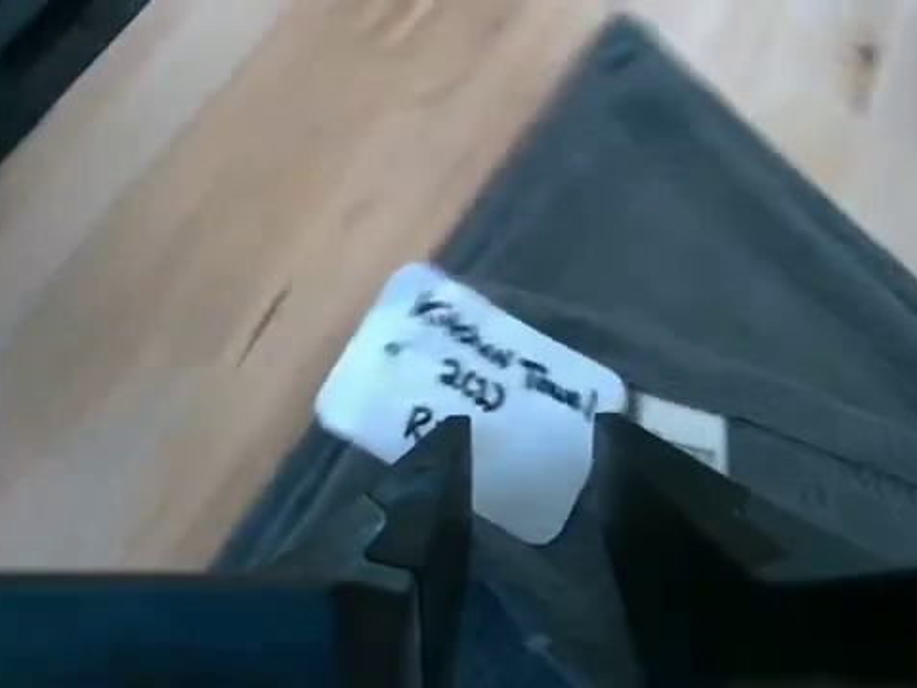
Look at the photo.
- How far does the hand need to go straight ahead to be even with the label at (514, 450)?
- Around 2.5 cm to go.
